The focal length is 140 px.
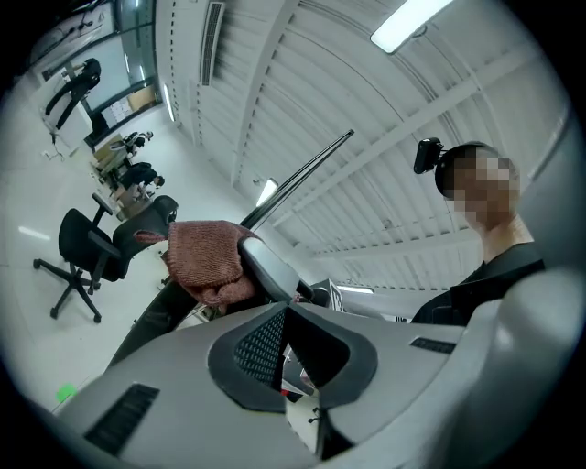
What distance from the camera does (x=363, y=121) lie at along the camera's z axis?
110.0 centimetres

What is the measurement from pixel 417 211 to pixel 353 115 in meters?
1.369

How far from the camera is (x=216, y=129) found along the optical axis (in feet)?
8.367

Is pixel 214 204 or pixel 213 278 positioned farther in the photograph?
pixel 214 204

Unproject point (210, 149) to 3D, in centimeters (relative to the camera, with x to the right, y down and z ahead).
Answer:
(-233.9, -238.8, 338.3)

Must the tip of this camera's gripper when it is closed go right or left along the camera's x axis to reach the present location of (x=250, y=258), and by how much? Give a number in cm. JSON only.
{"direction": "left", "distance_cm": 4.9}

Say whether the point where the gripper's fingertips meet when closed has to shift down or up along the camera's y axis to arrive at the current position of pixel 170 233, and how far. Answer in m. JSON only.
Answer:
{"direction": "up", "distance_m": 0.051}

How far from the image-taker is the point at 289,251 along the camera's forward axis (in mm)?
4008

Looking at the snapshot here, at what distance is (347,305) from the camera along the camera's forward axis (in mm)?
4650

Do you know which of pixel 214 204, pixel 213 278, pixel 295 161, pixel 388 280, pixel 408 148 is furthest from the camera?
pixel 214 204

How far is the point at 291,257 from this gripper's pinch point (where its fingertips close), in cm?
381.6

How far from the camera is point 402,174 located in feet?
4.035

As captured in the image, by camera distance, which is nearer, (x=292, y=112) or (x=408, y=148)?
(x=408, y=148)

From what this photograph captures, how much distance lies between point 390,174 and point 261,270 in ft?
5.970

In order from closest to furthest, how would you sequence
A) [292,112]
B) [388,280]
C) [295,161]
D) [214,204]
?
[292,112]
[295,161]
[388,280]
[214,204]

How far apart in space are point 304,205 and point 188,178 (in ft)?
10.832

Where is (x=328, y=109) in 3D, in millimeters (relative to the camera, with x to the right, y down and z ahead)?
(424, -1345, 1204)

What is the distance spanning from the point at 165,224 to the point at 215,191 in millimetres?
3032

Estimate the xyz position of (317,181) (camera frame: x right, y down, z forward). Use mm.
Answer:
(435, -783, 2105)

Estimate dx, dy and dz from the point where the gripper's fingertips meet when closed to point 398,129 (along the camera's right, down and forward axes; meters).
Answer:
(1.010, -1.003, 0.803)

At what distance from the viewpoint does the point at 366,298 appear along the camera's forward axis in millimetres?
3597

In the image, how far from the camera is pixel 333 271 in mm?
4181

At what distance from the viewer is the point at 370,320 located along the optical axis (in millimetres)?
73

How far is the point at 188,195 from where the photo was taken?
10.231 ft

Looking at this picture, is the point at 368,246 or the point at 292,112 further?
the point at 368,246

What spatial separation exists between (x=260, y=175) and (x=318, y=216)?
1550mm

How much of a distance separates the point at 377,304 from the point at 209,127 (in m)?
6.570
